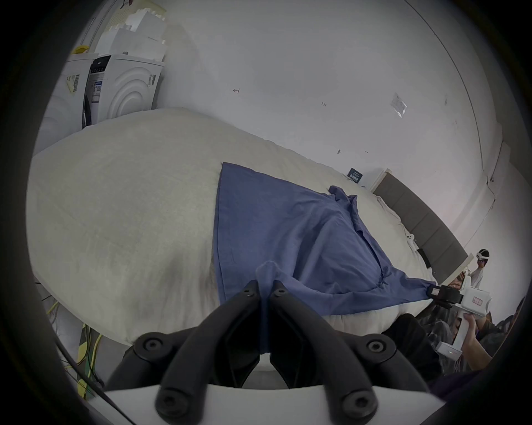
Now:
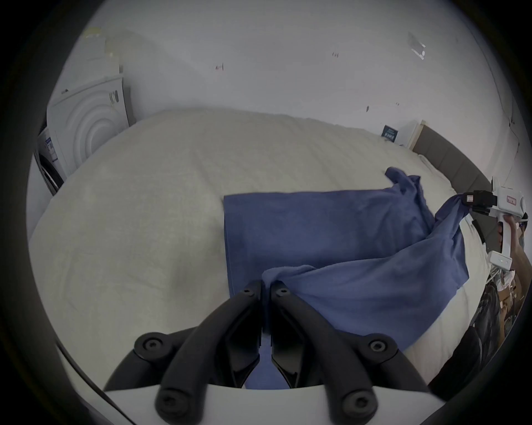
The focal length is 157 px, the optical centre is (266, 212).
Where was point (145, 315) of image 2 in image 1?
[170, 186]
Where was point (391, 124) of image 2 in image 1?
[357, 168]
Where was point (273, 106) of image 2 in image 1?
[265, 133]
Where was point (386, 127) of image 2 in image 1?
[352, 169]
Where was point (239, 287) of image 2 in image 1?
[223, 188]
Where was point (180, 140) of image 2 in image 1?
[198, 131]
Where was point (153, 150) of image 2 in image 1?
[181, 130]
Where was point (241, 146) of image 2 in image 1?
[236, 147]
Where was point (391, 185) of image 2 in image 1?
[328, 194]
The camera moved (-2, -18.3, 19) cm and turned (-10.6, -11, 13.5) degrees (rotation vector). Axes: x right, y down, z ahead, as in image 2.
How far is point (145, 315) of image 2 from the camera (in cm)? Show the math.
Match in image 1: (170, 186)
Lens distortion: too large to triangulate
Estimated depth ~ 11.6 cm
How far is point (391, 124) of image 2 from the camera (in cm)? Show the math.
Match in image 1: (357, 168)
Lens distortion: too large to triangulate
Estimated depth ~ 85.9 cm
